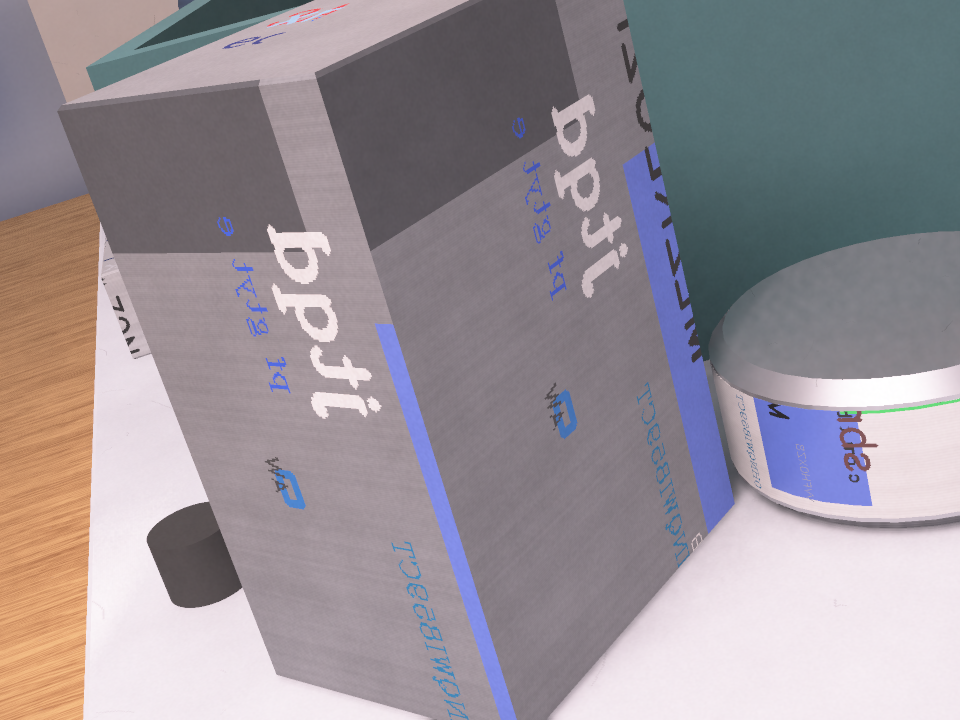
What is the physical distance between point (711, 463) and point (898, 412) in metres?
0.046

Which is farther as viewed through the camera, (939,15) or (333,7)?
(939,15)

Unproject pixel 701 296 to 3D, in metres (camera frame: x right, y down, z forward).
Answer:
(0.061, -0.017, 0.376)

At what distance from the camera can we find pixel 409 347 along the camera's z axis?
0.223 meters

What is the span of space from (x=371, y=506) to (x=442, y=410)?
0.027m

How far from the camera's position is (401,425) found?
23.1 cm

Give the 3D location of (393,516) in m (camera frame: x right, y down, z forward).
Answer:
(-0.015, 0.028, 0.244)

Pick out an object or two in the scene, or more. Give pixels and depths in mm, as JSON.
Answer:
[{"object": "cap", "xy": [193, 557], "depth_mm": 327}]

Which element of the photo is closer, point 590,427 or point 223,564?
point 590,427

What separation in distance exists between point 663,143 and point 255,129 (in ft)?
0.544

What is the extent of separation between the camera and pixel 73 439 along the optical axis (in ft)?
8.773

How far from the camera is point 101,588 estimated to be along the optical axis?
1.165 feet

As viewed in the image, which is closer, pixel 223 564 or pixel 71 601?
pixel 223 564

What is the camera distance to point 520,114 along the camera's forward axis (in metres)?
0.243

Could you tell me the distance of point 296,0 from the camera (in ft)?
1.814

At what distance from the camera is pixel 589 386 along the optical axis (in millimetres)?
263

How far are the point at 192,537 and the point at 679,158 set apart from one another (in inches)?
6.21

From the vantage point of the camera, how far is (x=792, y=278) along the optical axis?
0.329 m
